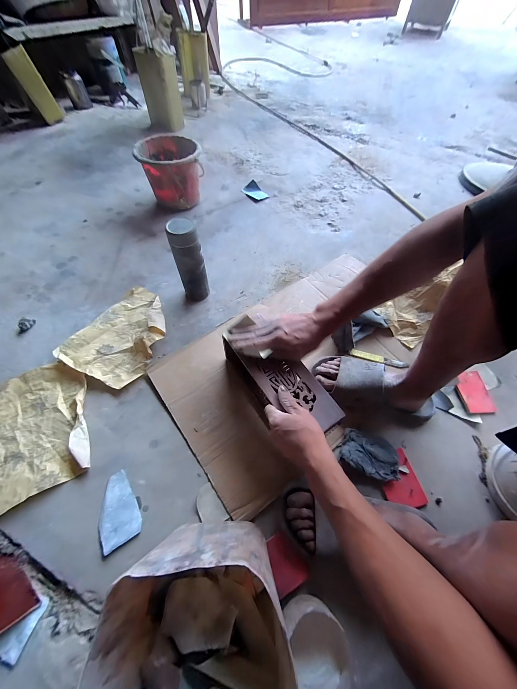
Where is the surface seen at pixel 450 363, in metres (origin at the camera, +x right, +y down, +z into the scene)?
(0.296, 0.030, 0.367)

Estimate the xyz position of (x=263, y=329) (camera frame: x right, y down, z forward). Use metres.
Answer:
(0.010, -0.028, 0.450)

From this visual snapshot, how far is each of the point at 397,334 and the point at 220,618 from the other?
2.113ft

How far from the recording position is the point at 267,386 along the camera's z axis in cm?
42.9

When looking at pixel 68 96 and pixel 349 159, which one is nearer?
pixel 349 159

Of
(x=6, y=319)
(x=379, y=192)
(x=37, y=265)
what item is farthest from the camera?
(x=379, y=192)

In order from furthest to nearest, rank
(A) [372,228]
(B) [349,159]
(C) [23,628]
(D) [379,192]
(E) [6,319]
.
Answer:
(B) [349,159]
(D) [379,192]
(A) [372,228]
(E) [6,319]
(C) [23,628]

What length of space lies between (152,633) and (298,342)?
0.474 m

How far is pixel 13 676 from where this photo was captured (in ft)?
1.101

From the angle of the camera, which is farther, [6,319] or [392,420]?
[6,319]

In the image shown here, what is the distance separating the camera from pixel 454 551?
23.3 cm

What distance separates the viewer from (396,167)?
43.23 inches

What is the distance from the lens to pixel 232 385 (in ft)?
1.790

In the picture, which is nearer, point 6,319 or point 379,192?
point 6,319

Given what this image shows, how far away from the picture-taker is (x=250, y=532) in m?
0.357

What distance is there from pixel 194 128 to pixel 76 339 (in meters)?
1.272

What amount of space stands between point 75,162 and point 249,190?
2.502 ft

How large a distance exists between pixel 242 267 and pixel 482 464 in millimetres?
760

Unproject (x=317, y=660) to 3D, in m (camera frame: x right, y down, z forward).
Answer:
(0.083, 0.449, 0.338)

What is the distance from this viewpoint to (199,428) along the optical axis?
1.646 feet

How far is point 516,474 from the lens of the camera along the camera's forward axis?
16.49 inches

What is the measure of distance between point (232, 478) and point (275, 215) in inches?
34.32

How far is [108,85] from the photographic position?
51.80 inches
